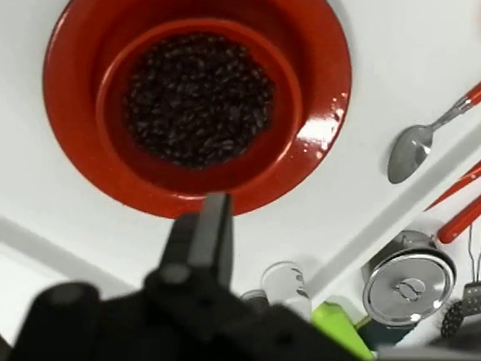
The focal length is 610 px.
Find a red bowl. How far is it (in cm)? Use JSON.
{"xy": [189, 182], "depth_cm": 55.2}
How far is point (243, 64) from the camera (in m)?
0.525
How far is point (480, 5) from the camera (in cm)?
54.8
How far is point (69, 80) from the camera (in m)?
0.506
